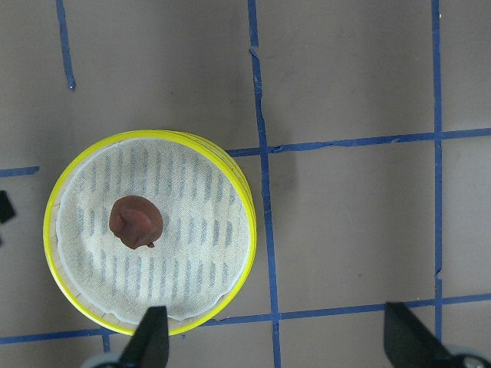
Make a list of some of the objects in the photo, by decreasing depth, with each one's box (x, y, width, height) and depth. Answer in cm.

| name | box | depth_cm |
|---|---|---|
| white cloth | [57, 139, 193, 185] | 40.1 |
| brown object | [109, 196, 54, 53] | 37.2 |

